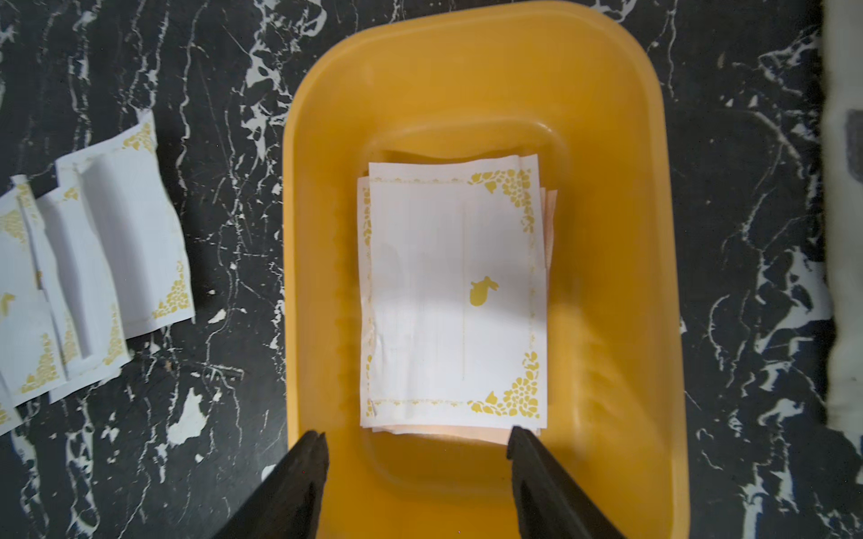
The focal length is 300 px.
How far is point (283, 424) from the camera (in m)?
0.208
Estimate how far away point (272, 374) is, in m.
0.211
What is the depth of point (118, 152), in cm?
23.0
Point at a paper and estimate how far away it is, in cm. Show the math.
Position in the image: (449, 299)
Opposite edges: (360, 299), (547, 299)
Apparent size = 547 − 360 = 187 px
Physical size ≈ 10.5 cm
Distance = focal length × physical size ÷ apparent size = 300 × 10.5 ÷ 187 = 16.8 cm
